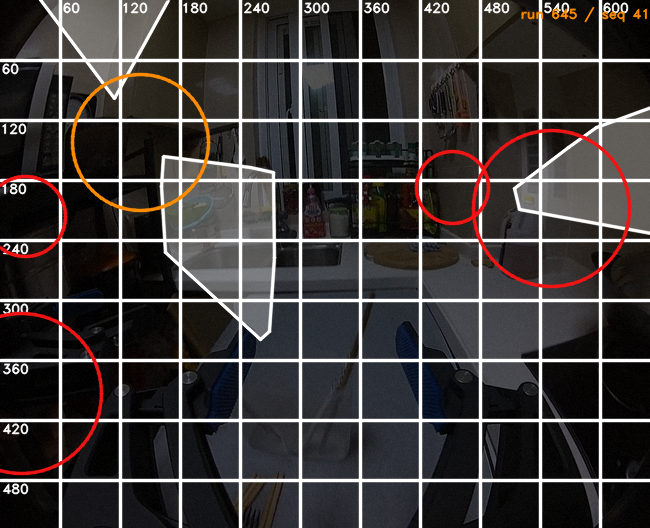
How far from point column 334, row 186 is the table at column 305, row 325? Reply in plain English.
Roughly 90.1 cm in a straight line.

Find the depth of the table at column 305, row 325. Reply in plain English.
The camera is 56.6 cm from the table at column 305, row 325.

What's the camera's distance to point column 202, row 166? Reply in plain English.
117.2 cm.

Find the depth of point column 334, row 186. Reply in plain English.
I'd say 126.8 cm.

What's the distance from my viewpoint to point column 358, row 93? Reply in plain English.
Somewhere near 108.2 cm.

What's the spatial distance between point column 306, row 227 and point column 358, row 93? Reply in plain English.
They're about 78.5 cm apart.

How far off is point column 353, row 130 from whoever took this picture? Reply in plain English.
Roughly 116.1 cm from the viewpoint.

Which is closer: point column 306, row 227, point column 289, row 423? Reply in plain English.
It's point column 289, row 423.

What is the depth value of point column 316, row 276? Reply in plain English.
Estimated at 73.8 cm.

